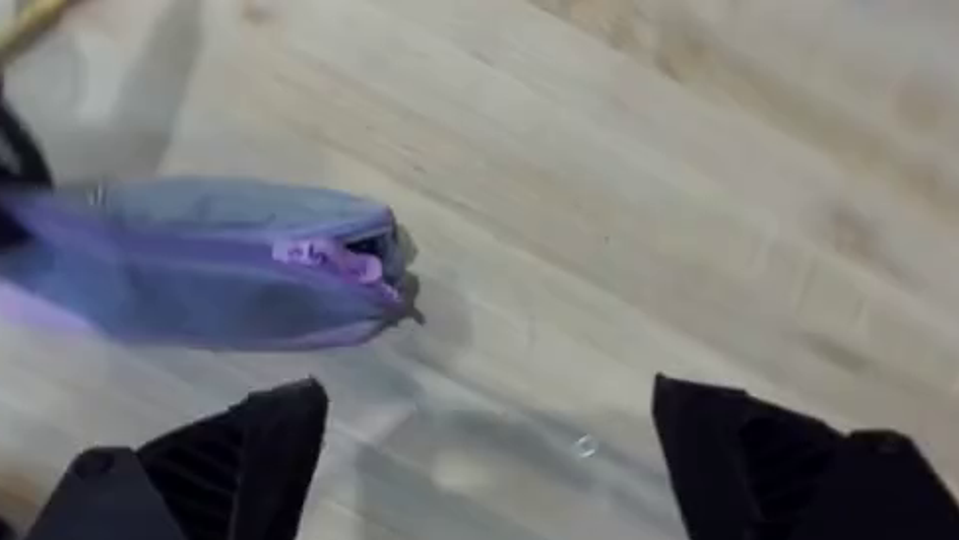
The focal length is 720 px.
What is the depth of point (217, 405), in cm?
41.2
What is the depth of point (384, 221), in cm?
35.1
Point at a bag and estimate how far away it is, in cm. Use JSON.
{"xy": [225, 265], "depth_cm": 32.3}
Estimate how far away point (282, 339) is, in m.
0.387
